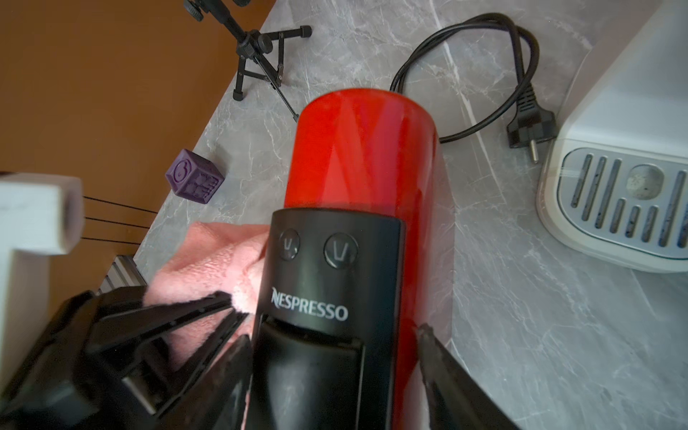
### With 12 o'clock as straight ahead, which is closer to the direction of the black plug near <531, 127> for a viewer in front of the camera looking back at it: 9 o'clock or 3 o'clock?
9 o'clock.

### To move the purple cube near <194, 178> onto the spot of the black plug near <531, 127> by the shortest path, which way does it go in the image, left or right?
Right.

### With two side-by-side cameras at this spot, which would have the smaller pixel offset between views: the black plug near <531, 127> or the purple cube near <194, 178>?
The purple cube.

### Would it be incorrect to say the black plug near <531, 127> sits farther from the lens than the purple cube near <194, 178>?
Yes.

